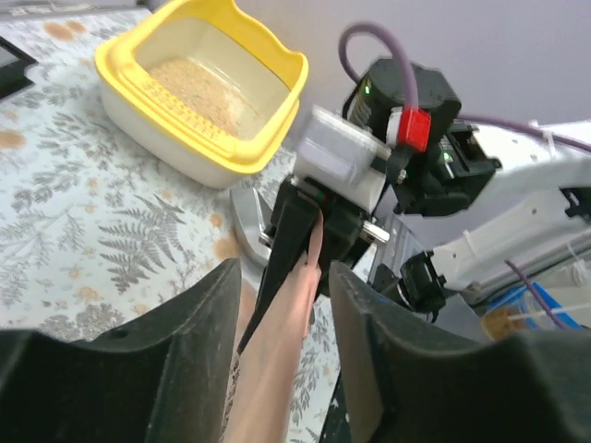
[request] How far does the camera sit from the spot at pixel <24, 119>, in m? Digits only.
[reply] 0.453
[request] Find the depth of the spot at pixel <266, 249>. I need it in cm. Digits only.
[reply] 52.9
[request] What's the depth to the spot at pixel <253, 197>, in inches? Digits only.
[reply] 22.8
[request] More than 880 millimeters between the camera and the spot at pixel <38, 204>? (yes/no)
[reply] no
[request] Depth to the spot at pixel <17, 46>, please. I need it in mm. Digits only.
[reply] 510
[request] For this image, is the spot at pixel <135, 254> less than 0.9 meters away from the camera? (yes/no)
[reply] yes
